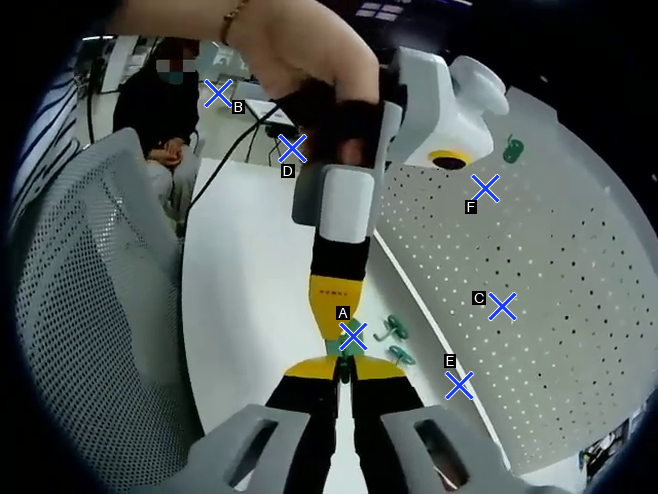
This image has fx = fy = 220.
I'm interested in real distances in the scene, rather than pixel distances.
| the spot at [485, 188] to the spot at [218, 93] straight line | 518 centimetres |
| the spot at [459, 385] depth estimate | 28 centimetres |
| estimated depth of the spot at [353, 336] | 13 centimetres |
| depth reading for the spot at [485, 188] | 28 centimetres |
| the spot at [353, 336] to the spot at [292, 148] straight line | 339 centimetres |
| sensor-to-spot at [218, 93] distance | 311 centimetres |
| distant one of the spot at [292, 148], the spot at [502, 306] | The spot at [292, 148] |
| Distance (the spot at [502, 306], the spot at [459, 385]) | 15 centimetres |
